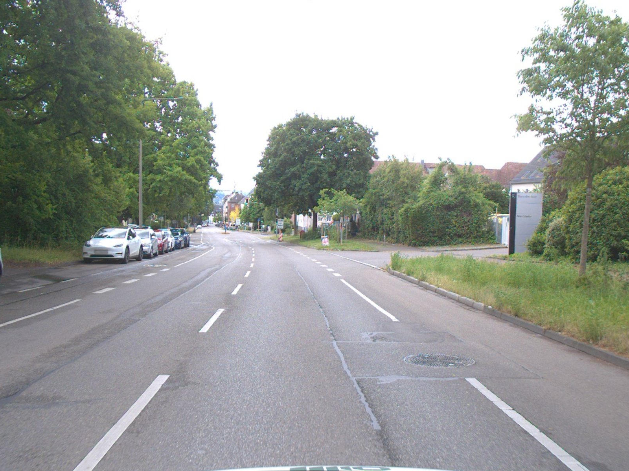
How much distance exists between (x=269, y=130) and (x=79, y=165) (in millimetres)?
43593

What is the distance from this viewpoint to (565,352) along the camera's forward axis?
8413 mm

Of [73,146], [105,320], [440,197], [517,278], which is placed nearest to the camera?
[105,320]

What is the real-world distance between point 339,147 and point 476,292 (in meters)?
58.0

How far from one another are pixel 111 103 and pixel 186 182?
32.6 m

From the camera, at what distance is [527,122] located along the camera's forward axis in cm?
1269

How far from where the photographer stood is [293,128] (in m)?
73.1

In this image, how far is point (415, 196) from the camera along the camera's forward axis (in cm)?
5143

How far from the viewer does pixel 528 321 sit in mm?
10701

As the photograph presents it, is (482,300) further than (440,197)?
No

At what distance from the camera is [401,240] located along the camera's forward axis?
53298 mm

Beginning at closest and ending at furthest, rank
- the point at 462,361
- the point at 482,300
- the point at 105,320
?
the point at 462,361
the point at 105,320
the point at 482,300

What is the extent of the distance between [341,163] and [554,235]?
165 ft

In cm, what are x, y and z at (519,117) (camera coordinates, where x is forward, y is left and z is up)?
(1252, -403, 222)

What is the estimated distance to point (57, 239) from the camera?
32.6 m

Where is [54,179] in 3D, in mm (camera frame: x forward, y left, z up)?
(31826, 13089, 2702)

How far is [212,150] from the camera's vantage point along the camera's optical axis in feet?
211

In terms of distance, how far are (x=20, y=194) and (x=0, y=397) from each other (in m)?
28.5

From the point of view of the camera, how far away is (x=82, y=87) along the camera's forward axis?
21.6 m

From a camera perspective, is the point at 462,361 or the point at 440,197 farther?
the point at 440,197

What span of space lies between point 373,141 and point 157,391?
6895cm

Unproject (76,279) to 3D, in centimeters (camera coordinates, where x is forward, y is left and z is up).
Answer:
(1961, 739, -130)

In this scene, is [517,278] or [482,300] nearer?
[482,300]
